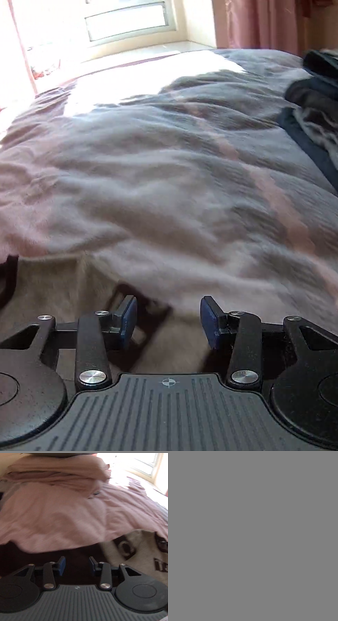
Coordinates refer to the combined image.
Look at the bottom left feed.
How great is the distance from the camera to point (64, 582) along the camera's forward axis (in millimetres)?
172

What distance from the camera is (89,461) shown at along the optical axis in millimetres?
364

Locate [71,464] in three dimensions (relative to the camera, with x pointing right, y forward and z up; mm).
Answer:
(-57, 375, 351)

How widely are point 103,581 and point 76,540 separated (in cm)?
19.1

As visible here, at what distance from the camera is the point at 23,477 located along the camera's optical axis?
0.426 metres

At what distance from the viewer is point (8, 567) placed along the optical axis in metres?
0.158

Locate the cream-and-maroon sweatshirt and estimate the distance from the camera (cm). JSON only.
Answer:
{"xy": [144, 556], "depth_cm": 25.3}

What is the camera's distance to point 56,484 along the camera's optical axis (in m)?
0.435

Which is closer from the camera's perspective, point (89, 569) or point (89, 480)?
point (89, 569)

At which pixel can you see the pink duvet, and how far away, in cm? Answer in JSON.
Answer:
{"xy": [60, 517], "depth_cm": 28.5}

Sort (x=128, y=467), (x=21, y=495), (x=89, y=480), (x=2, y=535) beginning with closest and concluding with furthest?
(x=2, y=535) < (x=21, y=495) < (x=89, y=480) < (x=128, y=467)

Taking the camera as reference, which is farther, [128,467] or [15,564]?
[128,467]

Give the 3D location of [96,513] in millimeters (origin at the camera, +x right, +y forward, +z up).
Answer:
(46, 340, 84)

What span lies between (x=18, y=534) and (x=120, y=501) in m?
0.457

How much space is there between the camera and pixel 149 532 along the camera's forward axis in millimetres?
290

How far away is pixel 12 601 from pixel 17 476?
69.4cm

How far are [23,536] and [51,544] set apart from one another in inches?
3.62

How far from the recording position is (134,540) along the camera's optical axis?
0.882 ft

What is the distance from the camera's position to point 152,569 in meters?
0.222
